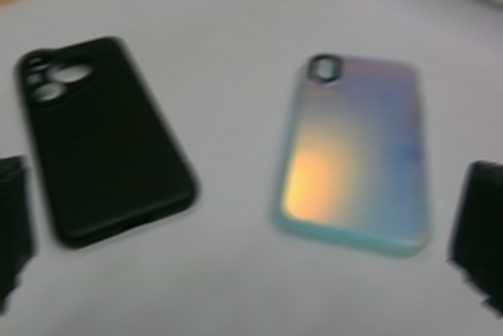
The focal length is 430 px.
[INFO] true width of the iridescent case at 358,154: 3.1 inches
